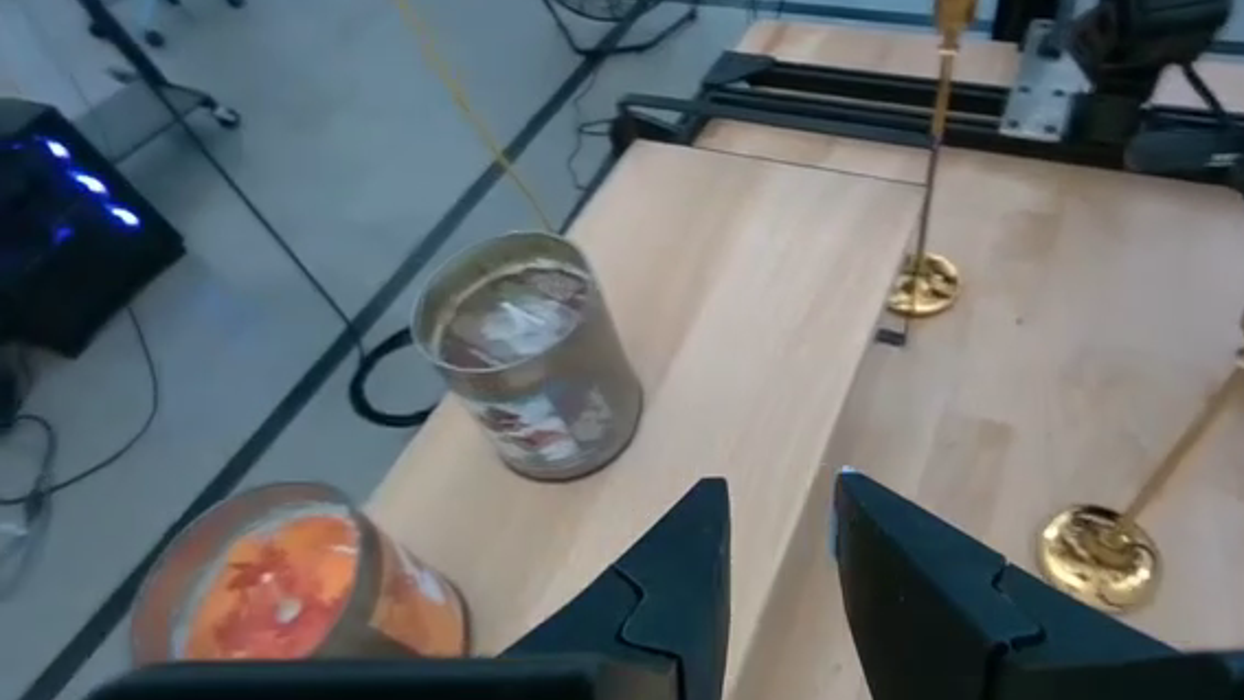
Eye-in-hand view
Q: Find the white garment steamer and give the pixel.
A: This photo doesn't show any white garment steamer.
Q: Do you see an orange-filled jar anywhere? Yes or no?
A: Yes.
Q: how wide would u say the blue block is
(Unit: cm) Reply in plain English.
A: This photo doesn't show any blue block.
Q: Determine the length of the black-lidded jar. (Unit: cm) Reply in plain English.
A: I can't find the black-lidded jar in this picture.
